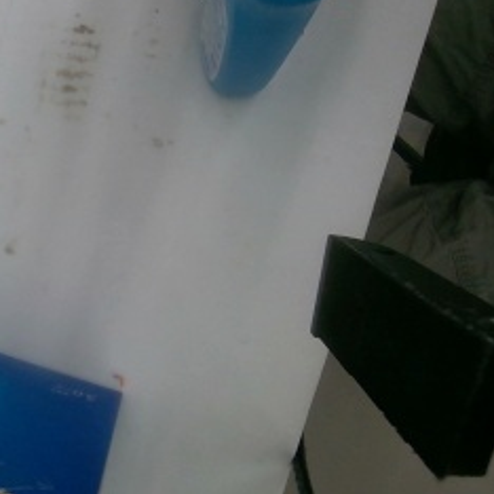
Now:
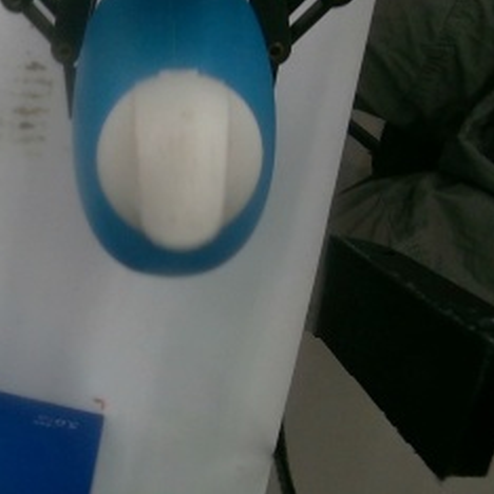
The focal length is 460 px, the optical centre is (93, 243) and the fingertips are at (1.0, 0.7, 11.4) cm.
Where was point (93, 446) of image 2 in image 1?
[110, 422]
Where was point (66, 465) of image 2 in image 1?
[82, 433]
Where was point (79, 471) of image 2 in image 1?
[95, 441]
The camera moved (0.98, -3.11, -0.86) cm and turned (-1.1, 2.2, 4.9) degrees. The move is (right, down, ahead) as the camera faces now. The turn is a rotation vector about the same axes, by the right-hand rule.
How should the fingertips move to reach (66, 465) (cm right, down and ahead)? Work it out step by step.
Match in image 1: (82, 433)
Lens distortion: small
Corrected for the turn = (82, 433) rotated by (1.1, -2.2, -4.9) degrees = (80, 424)
Parallax in y = 424 − 465 = -41 px
Pixels from centre = 424 − 243 = 181 px
Depth = (focal length × move down − pixels from centre × move ahead) ÷ parallax = (460 × (-3.11) − 181 × (-0.86)) ÷ (-41) = (-1430.6 − (-155.66)) ÷ (-41) = -1274.94 ÷ (-41) = 31.1 cm
Right of the camera = (x − centre x) × depth ÷ focal length = (66 − 93) × 31.1 ÷ 460 = -1.8 cm
Down from the camera = (y − centre y) × depth ÷ focal length = (465 − 243) × 31.1 ÷ 460 = 15.0 cm
Offset = (right, down, depth) − fingertips = (-1.8, 15.0, 31.1) − (1.0, 0.7, 11.4) = (-2.8, 14.3, 19.7) cm
Would the fingertips close on that exact spot? no
